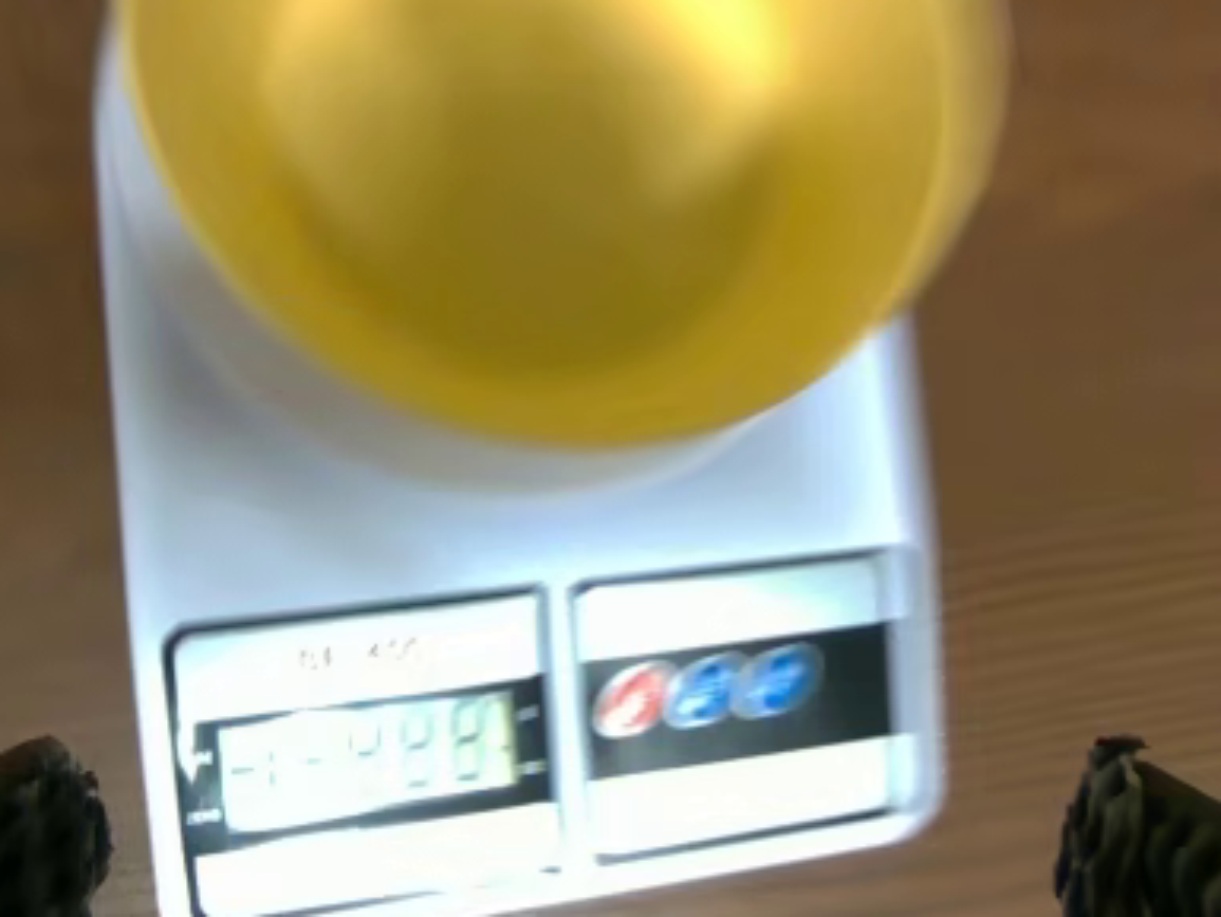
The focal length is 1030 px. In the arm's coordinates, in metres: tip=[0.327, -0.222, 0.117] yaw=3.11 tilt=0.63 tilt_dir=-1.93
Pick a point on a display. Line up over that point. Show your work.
Display: pixel (321, 766)
Where the gripper would land: (464, 707)
Error right in the picture ≈ -0.025 m
Error up in the picture ≈ -0.011 m
Picture right, in the arm's axes = (cos(yaw), sin(yaw)) = (cos(3.11), sin(3.11)) = (-1.000, 0.032)
Picture up, in the arm's axes = (-sin(yaw), cos(yaw)) = (-0.032, -1.000)
Move = error right × picture right + error up × picture up = -0.025 × (-1.000, 0.032) + (-0.011) × (-0.032, -1.000) = (0.025, 0.010) m
Target = tip + move = (0.327, -0.222) + (0.025, 0.010) = (0.352, -0.212) m
Distance to move = √(0.025² + 0.010²) = 0.027 m
Lined up to begin with (within 0.02 m)? 0.027 ≥ 0.02, so no
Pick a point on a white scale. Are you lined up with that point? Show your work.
White scale: pixel (540, 677)
Where the gripper would land: (464, 707)
Error right in the picture ≈ 0.015 m
Error up in the picture ≈ 0.005 m
Picture right, in the arm's axes = (cos(yaw), sin(yaw)) = (cos(3.11), sin(3.11)) = (-1.000, 0.032)
Picture up, in the arm's axes = (-sin(yaw), cos(yaw)) = (-0.032, -1.000)
Move = error right × picture right + error up × picture up = 0.015 × (-1.000, 0.032) + 0.005 × (-0.032, -1.000) = (-0.015, -0.005) m
Target = tip + move = (0.327, -0.222) + (-0.015, -0.005) = (0.312, -0.227) m
Distance to move = √((-0.015)² + (-0.005)²) = 0.016 m
Lined up (within 0.02 m)? 0.016 < 0.02, so yes
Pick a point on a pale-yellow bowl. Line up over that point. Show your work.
Pale-yellow bowl: pixel (569, 122)
Where the gripper would land: (464, 707)
Error right in the picture ≈ 0.012 m
Error up in the picture ≈ 0.101 m
Picture right, in the arm's axes = (cos(yaw), sin(yaw)) = (cos(3.11), sin(3.11)) = (-1.000, 0.032)
Picture up, in the arm's axes = (-sin(yaw), cos(yaw)) = (-0.032, -1.000)
Move = error right × picture right + error up × picture up = 0.012 × (-1.000, 0.032) + 0.101 × (-0.032, -1.000) = (-0.015, -0.101) m
Target = tip + move = (0.327, -0.222) + (-0.015, -0.101) = (0.312, -0.323) m
Distance to move = √((-0.015)² + (-0.101)²) = 0.102 m
Lined up to begin with (within 0.02 m)? 0.102 ≥ 0.02, so no
